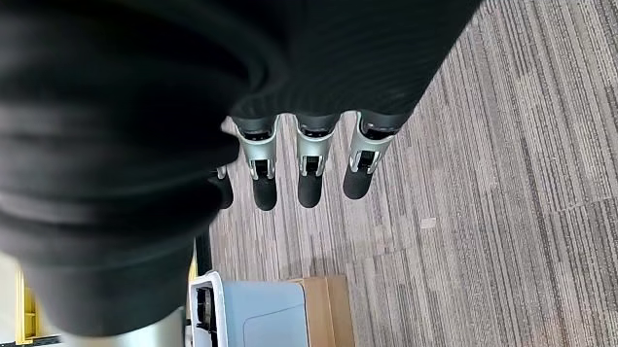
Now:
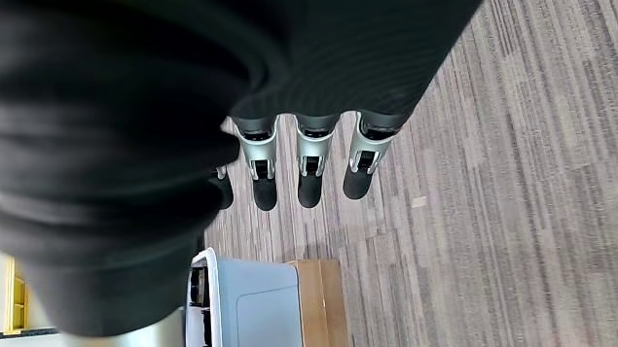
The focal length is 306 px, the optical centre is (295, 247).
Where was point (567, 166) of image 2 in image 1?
[587, 198]
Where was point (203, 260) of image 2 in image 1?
[209, 282]
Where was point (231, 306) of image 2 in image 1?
[237, 330]
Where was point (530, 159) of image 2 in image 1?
[547, 188]
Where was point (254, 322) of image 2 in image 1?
[261, 344]
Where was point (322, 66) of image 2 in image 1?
on the gripper
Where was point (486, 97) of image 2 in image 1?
[499, 119]
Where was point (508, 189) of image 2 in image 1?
[522, 217]
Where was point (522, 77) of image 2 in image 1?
[538, 100]
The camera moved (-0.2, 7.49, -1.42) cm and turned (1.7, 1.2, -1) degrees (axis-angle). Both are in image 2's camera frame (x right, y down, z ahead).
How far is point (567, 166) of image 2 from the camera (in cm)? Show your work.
In image 1: (587, 198)
Lens distortion: small
With the camera's turn undone = (587, 198) rotated by (-1.7, -1.2, 1) degrees = (575, 213)
Shift in y = 213 - 166 = 47 px
Pixels from centre = 213 - 247 = -34 px
Depth = (focal length × move down - pixels from centre × move ahead) / shift = (306 × 7.49 - (-34) × (-1.42)) / 47 = (2291.94 - 48.28) / 47 = 2243.66 / 47 = 47.7 cm
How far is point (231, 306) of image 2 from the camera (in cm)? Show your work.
In image 1: (237, 330)
Lens distortion: small
With the camera's turn undone = (237, 330) rotated by (-1.7, -1.2, 1) degrees = (228, 339)
Shift in y = 339 - 306 = 33 px
Pixels from centre = 339 - 247 = 92 px
Depth = (focal length × move down - pixels from centre × move ahead) / shift = (306 × 7.49 - 92 × (-1.42)) / 33 = (2291.94 - (-130.64)) / 33 = 2422.58 / 33 = 73.4 cm
